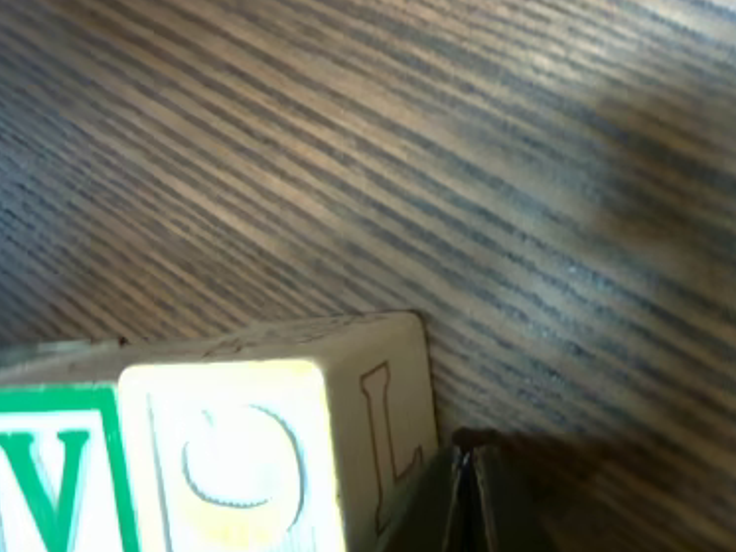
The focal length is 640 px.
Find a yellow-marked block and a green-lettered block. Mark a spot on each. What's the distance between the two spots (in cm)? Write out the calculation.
Yellow-marked block: pixel (279, 428), depth ≈ 7.4 cm
Green-lettered block: pixel (56, 513), depth ≈ 8.6 cm
Difference in the image plane ≈ 3.7 cm
Depth difference = 8.6 - 7.4 = 1.2 cm
Distance = sqrt(difference in the image plane^2 + depth difference^2) = sqrt(3.7^2 + 1.2^2) = 3.9 cm
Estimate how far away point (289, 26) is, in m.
0.10
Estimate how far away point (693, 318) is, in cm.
8.7
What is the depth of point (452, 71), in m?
0.10
